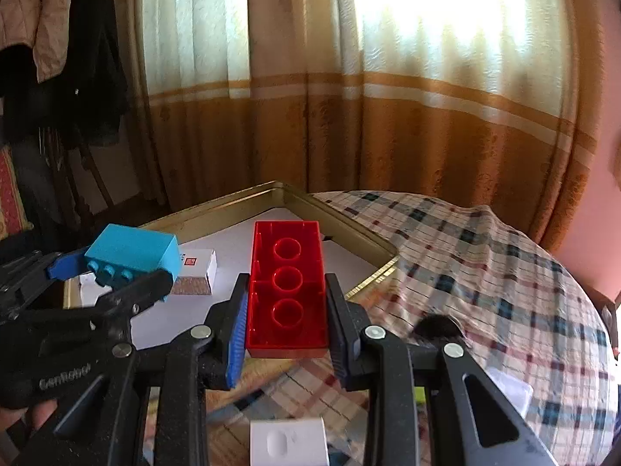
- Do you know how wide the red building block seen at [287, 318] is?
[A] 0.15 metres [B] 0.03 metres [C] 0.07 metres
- B
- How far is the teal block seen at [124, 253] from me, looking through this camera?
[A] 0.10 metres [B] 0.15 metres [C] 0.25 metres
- B
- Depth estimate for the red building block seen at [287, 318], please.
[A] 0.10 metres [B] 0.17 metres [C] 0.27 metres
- A
